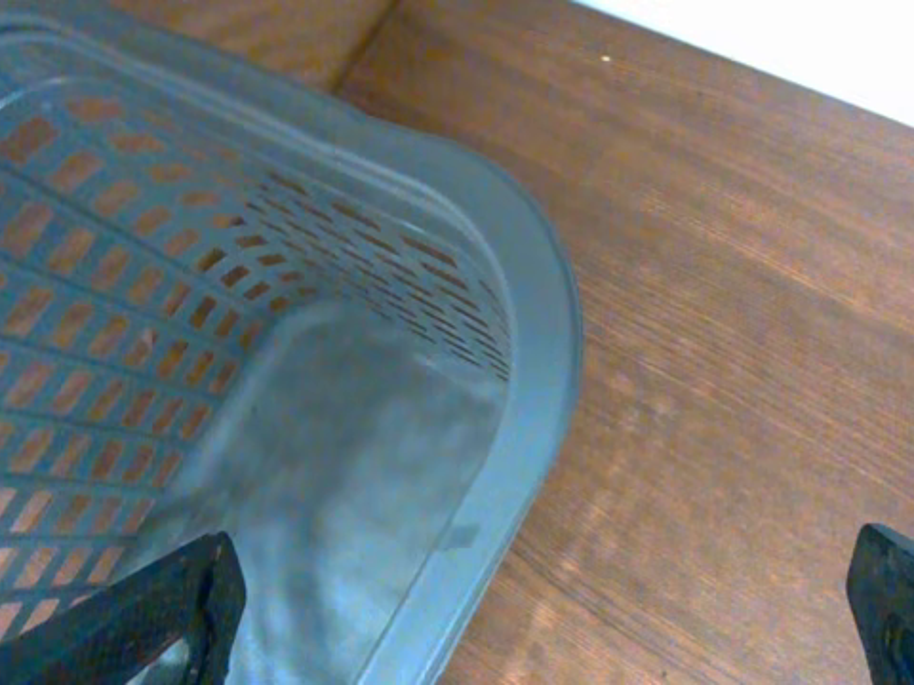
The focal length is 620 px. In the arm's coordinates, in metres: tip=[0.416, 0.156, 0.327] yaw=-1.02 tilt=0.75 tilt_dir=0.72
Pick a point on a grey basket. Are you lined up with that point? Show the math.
Grey basket: pixel (178, 200)
Spot straight below the gripper: (627, 534)
Offset right in the image ≈ -0.241 m
Offset up in the image ≈ 0.179 m
Image right, in the arm's axes = (cos(yaw), sin(yaw)) = (cos(-1.02), sin(-1.02)) = (0.523, -0.852)
Image up, in the arm's axes = (-sin(yaw), cos(yaw)) = (0.852, 0.523)
Move = offset right × image right + offset up × image up = -0.241 × (0.523, -0.852) + 0.179 × (0.852, 0.523) = (0.026, 0.299) m
New position = tip + move = (0.416, 0.156) + (0.026, 0.299) = (0.442, 0.455) m
Length of the move = √(0.026² + 0.299²) = 0.300 m
Lined up (within 0.02 m)? 0.300 ≥ 0.02, so no
